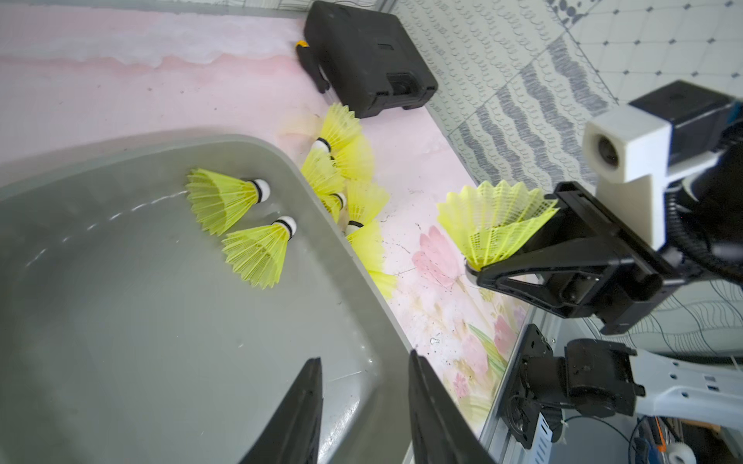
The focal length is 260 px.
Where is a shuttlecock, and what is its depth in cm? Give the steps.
Pixel: (223, 197)
Endpoints: (220, 234), (230, 176)
Size in pixels = √((230 − 220)² + (234 − 176)²) = 59 px
Actual size ≈ 5.7 cm
Distance = focal length × actual size / size in pixels = 260 × 5.7 / 59 = 25.1 cm
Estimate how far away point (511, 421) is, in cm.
39.0
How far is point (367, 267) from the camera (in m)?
0.325
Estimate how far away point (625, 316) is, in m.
0.176
